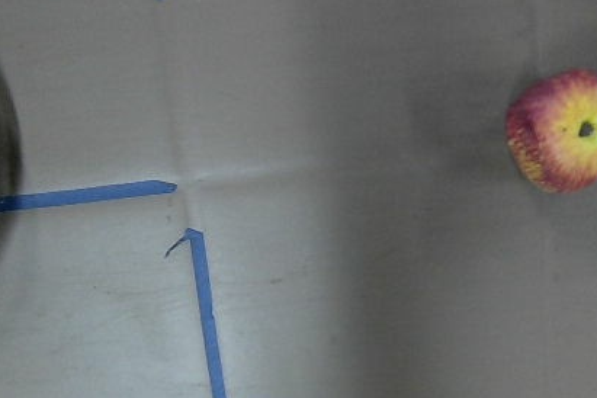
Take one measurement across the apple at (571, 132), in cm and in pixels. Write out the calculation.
True size ≈ 6.5 cm
Edge pixels: (546, 81), (596, 181)
Size in pixels = √((596 - 546)² + (181 - 81)²) = 112 px
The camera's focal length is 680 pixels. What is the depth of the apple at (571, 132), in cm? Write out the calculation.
Depth = focal length × true size / size in pixels = 680 × 6.5 / 112 = 39.5 cm
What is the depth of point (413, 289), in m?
0.468
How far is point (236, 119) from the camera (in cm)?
44.6
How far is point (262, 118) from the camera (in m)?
0.445
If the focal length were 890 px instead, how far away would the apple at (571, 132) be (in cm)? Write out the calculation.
Depth = focal length × true size / size in pixels = 890 × 6.5 / 112 = 51.7 cm
